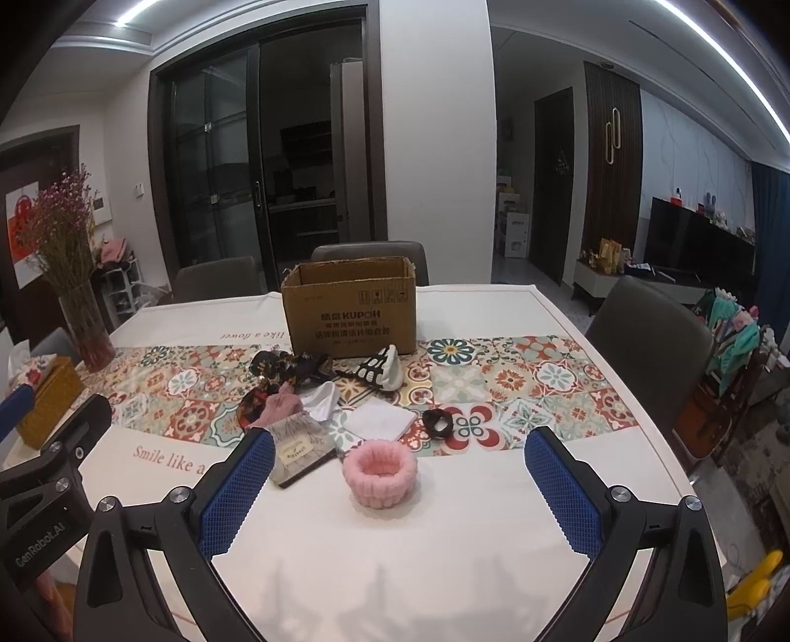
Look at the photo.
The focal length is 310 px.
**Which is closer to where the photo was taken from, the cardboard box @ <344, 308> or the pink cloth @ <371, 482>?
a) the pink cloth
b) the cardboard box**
a

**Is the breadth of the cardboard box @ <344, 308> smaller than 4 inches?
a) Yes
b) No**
b

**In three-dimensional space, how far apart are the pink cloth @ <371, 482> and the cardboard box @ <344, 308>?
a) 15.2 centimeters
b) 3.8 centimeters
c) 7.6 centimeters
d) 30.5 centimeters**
d

